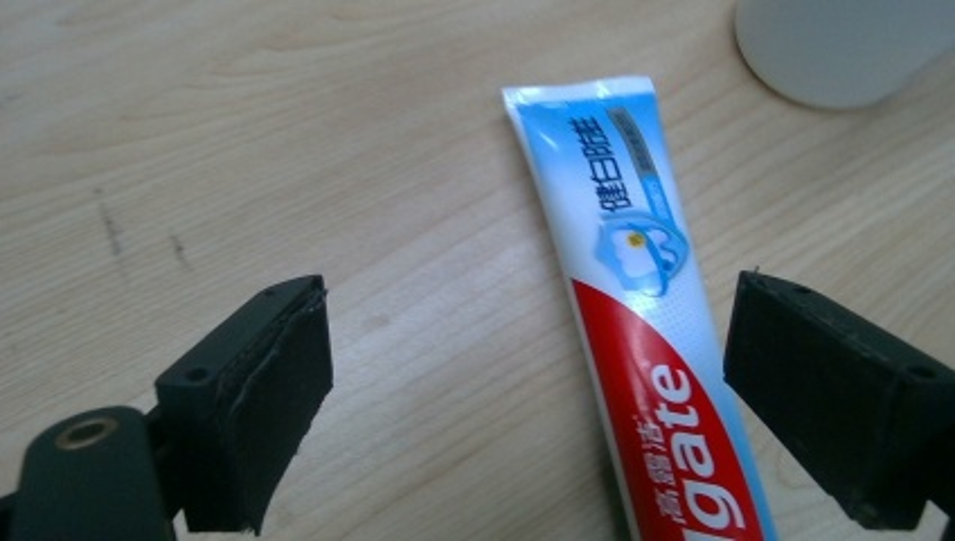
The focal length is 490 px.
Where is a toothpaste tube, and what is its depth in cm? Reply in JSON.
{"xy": [588, 129], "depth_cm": 17.3}
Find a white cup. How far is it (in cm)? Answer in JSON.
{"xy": [836, 50], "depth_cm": 16.2}
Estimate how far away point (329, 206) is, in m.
0.183
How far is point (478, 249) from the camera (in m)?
0.178
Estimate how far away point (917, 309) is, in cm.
17.0
